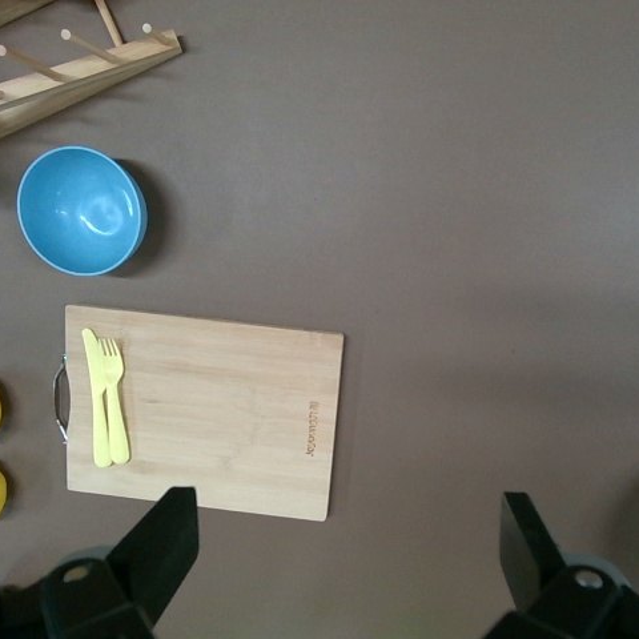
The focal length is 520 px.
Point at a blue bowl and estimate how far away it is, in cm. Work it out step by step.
Location: (80, 205)
Edge pixels: (37, 253), (122, 168)
Size in pixels = √((122 - 37)² + (253 - 168)²) = 120 px
Physical size ≈ 13.1 cm
Distance = focal length × physical size / size in pixels = 520 × 13.1 / 120 = 56.8 cm
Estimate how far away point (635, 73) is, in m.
0.56
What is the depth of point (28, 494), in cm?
66.1
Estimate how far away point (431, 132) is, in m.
0.57
